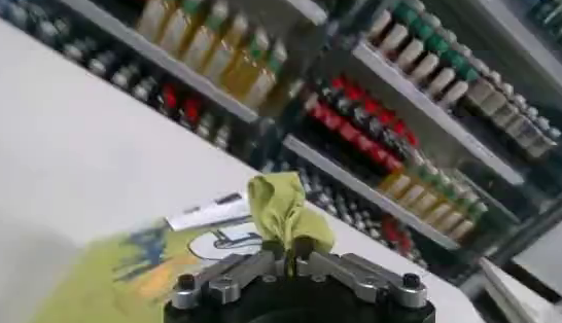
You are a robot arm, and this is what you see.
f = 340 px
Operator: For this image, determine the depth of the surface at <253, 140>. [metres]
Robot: Estimated at 1.035m.
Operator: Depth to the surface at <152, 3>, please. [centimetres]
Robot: Approximately 91.9cm.
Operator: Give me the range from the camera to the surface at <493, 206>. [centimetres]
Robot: Somewhere near 138.7cm.
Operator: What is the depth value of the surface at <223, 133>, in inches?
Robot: Its depth is about 47.0in.
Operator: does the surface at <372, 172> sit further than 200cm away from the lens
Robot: Nope.
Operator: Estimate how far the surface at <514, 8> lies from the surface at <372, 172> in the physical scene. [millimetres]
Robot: 675mm
